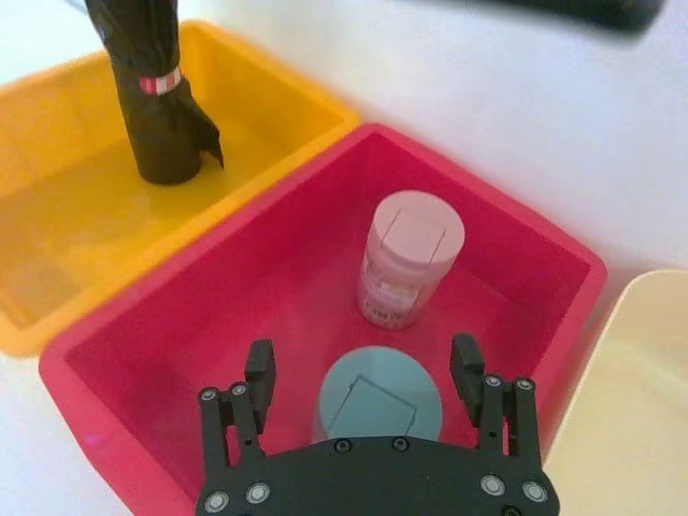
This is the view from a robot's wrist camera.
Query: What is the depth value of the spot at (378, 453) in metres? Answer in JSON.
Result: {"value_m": 0.110}
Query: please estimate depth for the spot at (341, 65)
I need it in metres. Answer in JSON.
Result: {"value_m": 0.320}
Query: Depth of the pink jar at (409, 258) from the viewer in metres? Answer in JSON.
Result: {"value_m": 0.213}
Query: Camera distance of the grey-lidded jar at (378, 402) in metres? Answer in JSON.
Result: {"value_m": 0.165}
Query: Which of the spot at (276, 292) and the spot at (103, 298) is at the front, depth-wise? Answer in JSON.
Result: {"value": "spot at (103, 298)"}
